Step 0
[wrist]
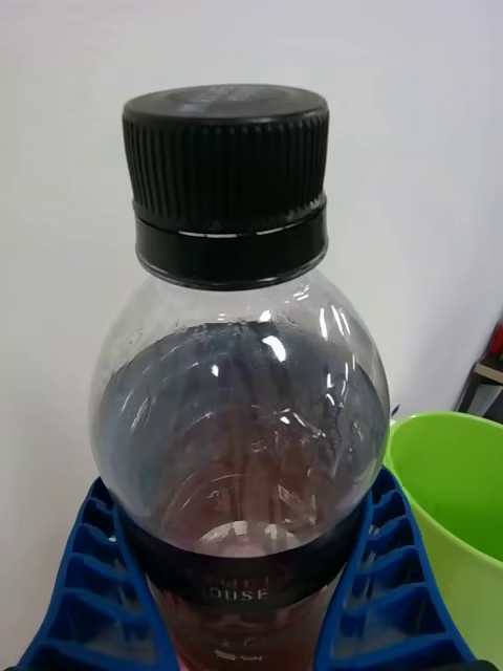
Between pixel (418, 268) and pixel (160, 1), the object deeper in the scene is pixel (418, 268).
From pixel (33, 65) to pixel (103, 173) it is 4.7 cm.
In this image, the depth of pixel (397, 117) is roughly 36.1 cm.
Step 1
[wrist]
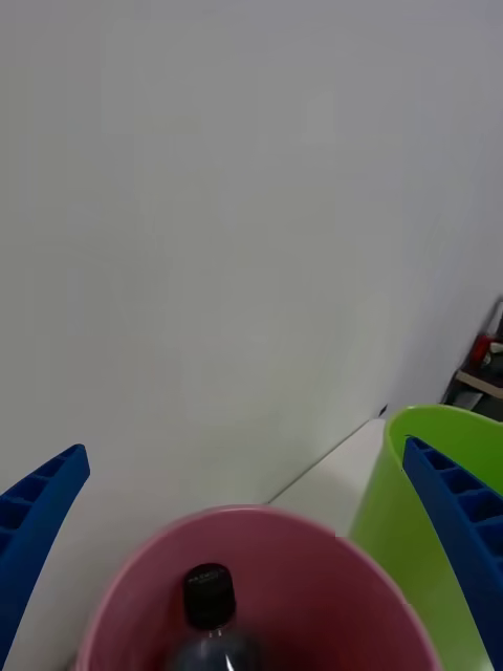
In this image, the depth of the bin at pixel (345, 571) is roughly 24.8 cm.
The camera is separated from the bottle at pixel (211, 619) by 24.9 cm.
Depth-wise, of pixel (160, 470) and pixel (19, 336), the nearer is pixel (19, 336).
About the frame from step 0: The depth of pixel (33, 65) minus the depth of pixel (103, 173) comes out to -3.6 cm.
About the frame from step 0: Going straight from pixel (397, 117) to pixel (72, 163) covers 30.0 cm.
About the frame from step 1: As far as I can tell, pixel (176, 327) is 27.4 cm from the camera.
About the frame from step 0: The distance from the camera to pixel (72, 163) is 18.0 cm.
